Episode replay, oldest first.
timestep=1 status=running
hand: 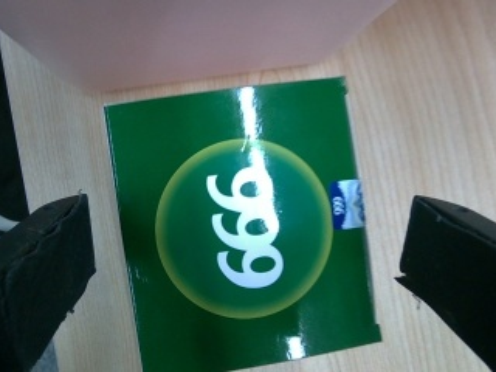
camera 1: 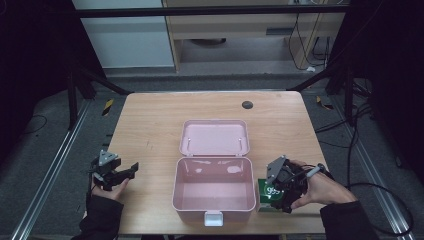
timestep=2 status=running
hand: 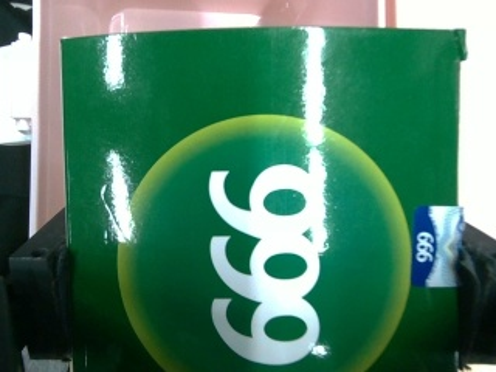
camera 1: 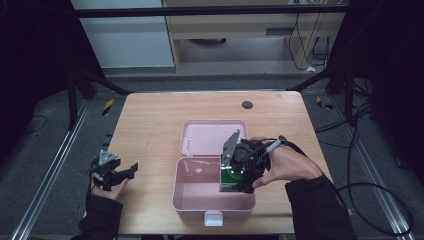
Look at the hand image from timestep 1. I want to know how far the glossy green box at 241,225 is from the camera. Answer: 0.103 m.
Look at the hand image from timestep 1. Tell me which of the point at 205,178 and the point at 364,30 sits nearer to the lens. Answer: The point at 205,178.
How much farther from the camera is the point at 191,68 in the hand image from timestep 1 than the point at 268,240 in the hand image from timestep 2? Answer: 0.090 m.
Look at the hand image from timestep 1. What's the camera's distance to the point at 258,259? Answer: 0.103 m.
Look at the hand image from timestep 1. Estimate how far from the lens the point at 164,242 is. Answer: 0.099 m.
